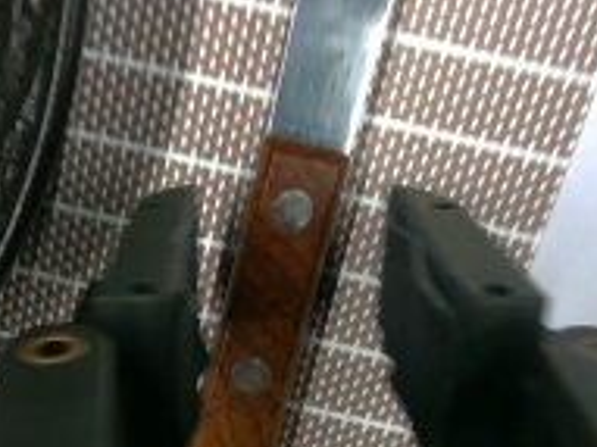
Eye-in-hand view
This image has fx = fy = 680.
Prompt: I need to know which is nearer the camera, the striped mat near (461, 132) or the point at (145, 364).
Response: The point at (145, 364).

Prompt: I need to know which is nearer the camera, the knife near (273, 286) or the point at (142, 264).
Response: The point at (142, 264).

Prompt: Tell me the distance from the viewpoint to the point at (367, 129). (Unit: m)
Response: It's about 0.110 metres away.

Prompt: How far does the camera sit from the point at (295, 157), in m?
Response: It's 0.106 metres away.

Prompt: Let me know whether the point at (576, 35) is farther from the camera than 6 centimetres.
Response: yes

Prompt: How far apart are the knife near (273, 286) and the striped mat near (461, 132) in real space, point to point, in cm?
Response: The distance is about 3.8 centimetres.

